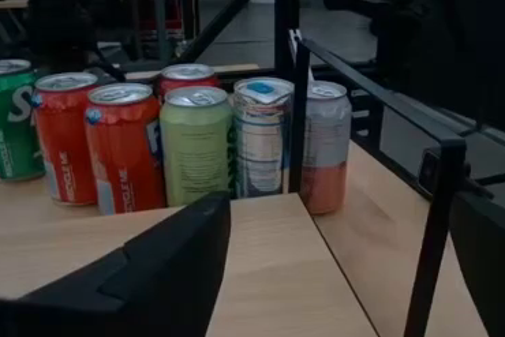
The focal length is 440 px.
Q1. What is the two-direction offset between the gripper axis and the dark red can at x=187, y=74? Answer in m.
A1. left by 0.133 / down by 0.039

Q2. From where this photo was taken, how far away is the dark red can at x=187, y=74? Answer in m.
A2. 0.458

